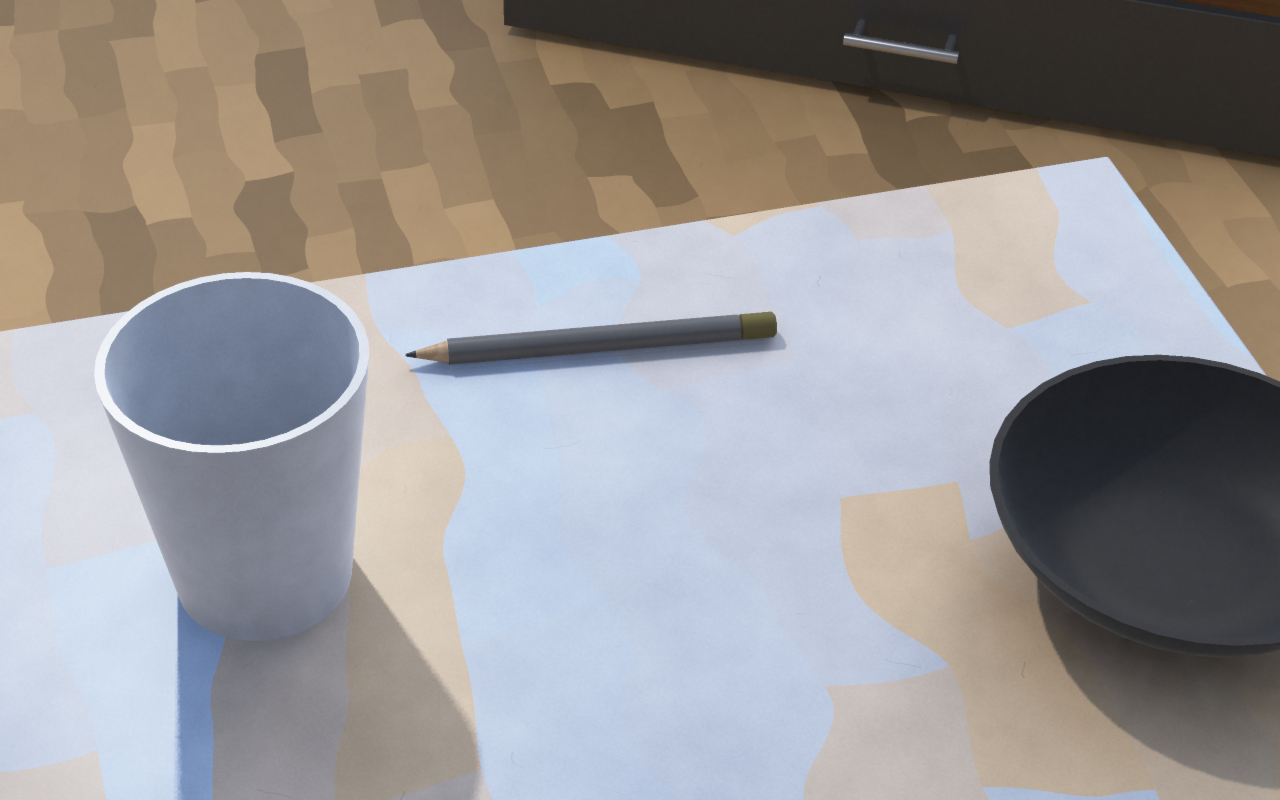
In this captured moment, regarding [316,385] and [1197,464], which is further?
[1197,464]

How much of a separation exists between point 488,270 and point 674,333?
0.284ft

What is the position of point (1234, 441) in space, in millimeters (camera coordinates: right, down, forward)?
(211, 15, 771)

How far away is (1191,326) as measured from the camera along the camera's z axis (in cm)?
83.9

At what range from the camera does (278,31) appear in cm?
209.9

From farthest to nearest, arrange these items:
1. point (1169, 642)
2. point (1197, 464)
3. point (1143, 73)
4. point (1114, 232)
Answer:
1. point (1143, 73)
2. point (1114, 232)
3. point (1197, 464)
4. point (1169, 642)

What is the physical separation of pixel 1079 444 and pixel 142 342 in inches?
12.83

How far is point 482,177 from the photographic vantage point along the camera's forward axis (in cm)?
193.2

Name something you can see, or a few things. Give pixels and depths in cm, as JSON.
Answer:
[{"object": "bowl", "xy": [1151, 499], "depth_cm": 76.4}]

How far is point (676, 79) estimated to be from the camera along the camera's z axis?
2050 millimetres

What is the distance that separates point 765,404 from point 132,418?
237 millimetres

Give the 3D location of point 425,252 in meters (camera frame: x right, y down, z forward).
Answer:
(-0.183, -0.126, 1.853)

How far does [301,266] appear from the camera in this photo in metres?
1.836

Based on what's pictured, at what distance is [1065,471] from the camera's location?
76.4cm

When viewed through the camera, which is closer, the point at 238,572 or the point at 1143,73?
the point at 238,572

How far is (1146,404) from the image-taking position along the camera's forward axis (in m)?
0.776

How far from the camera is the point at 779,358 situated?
2.696ft

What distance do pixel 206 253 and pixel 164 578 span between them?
114.7cm
